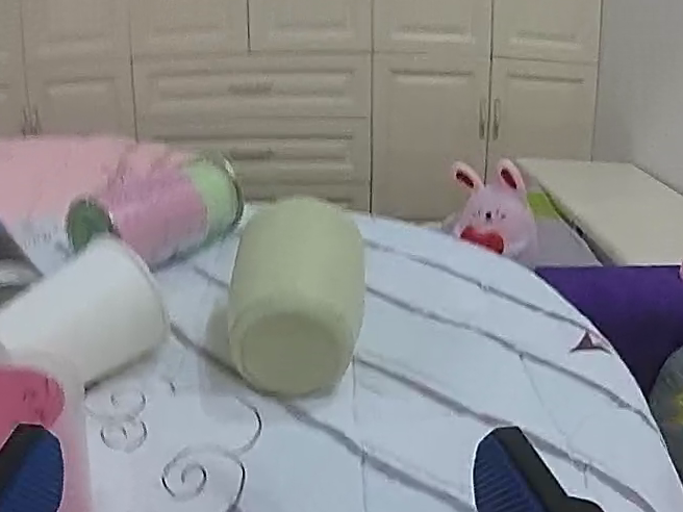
Operator: If a robot asked for the item further left, in the camera's view, chose wrongly, which did it take, the white cup at column 95, row 313 or the pale green cup at column 297, row 281?
Robot: the pale green cup
Operator: Dragging a cursor across the photo from the right edge to the left edge, which would it pass first, the white cup at column 95, row 313 or the pale green cup at column 297, row 281?
Robot: the pale green cup
